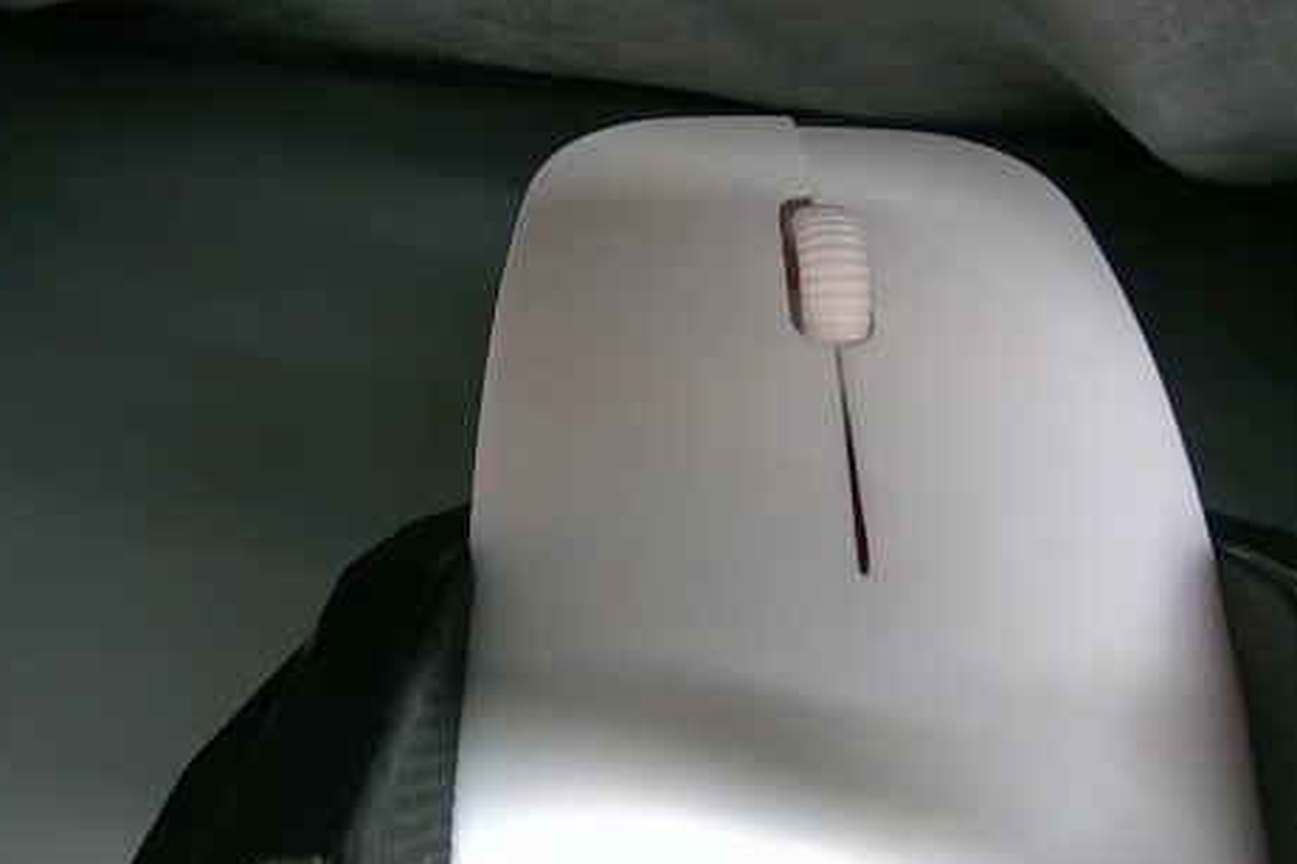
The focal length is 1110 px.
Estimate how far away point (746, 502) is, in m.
0.084
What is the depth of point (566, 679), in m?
0.076
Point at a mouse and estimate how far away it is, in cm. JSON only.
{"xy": [859, 792], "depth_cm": 7.3}
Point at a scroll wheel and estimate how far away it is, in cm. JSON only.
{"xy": [822, 229], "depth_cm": 10.0}
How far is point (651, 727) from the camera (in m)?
0.074
